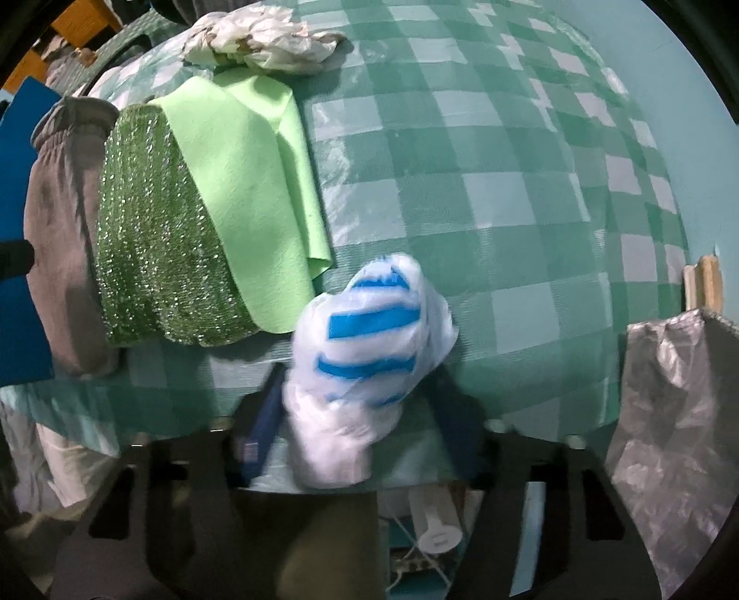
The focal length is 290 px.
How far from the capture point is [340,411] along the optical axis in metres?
0.088

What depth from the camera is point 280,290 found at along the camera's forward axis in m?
0.122

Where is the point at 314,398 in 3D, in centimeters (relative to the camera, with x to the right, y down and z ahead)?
(-1.4, 3.3, 9.0)

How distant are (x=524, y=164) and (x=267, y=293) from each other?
147 millimetres

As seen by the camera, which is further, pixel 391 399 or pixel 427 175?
pixel 427 175

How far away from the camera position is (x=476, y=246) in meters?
0.122

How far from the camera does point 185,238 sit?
9.7 cm

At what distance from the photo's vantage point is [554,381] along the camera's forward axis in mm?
116

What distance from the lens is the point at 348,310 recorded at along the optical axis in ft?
0.265

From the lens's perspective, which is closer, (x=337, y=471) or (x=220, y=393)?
(x=337, y=471)

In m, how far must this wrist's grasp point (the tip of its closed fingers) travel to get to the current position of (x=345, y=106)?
0.143

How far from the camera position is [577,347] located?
11.6 cm

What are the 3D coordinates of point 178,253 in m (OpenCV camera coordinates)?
(-0.073, -0.019, 0.098)

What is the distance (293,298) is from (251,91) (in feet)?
0.447

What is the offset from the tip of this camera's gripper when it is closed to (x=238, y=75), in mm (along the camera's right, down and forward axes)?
(-82, -189, 7)

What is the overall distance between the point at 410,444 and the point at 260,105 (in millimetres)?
199

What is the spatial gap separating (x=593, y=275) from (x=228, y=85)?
25.3 cm

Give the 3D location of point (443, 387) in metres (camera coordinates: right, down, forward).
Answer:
(0.031, 0.032, 0.097)

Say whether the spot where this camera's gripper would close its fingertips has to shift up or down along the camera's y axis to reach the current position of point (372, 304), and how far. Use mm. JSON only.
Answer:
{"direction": "up", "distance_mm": 35}

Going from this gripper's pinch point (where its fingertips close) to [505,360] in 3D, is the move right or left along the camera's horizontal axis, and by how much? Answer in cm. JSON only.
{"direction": "right", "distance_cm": 6.7}

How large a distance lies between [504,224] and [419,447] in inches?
4.53

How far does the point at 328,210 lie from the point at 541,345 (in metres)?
0.122

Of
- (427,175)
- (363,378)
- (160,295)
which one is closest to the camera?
(363,378)

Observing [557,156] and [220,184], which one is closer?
[220,184]

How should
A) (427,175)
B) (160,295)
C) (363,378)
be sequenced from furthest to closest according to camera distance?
1. (427,175)
2. (160,295)
3. (363,378)

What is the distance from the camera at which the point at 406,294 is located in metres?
0.082

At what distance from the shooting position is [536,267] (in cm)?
12.0
